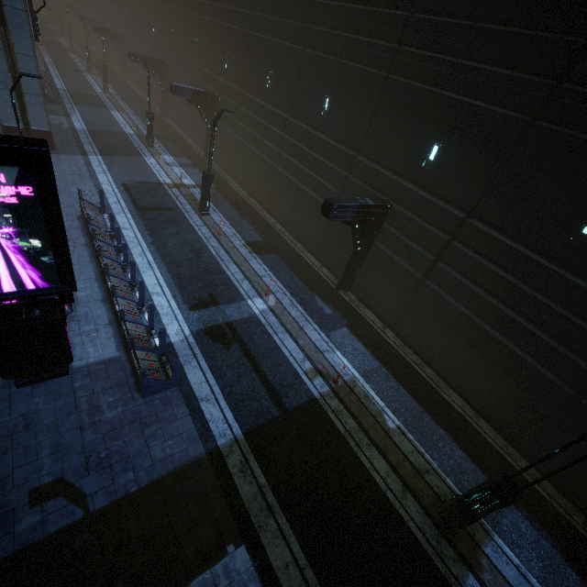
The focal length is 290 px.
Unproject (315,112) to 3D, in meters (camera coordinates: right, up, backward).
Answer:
(1.19, 9.60, -15.56)

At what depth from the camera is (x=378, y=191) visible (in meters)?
13.4

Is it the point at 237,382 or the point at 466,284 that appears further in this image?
the point at 466,284

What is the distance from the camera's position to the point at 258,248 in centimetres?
1639

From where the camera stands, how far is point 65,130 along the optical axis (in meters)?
21.3

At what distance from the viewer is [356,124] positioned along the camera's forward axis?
45.1 ft

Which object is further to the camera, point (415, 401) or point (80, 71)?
point (80, 71)

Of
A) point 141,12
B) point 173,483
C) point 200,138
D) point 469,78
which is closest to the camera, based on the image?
point 173,483

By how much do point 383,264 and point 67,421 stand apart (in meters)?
12.5

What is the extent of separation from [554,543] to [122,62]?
194ft

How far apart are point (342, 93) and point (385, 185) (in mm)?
5287

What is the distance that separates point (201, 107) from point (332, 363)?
22.0m

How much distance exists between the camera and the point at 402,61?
11383 millimetres

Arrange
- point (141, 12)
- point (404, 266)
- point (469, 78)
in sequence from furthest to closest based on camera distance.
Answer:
point (141, 12) → point (404, 266) → point (469, 78)

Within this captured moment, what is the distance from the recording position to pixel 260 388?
9.62 meters

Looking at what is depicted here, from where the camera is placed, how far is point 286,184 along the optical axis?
1816 cm

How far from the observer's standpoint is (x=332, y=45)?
45.2ft

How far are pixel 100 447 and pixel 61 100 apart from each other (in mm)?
32725

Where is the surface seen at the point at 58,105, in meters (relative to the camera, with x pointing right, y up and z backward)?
(-19.99, 15.94, -24.94)

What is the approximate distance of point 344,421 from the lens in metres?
9.56

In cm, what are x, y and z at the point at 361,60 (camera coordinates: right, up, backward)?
(296, 1012, -1272)

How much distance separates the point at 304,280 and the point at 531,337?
940cm

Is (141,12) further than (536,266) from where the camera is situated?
Yes
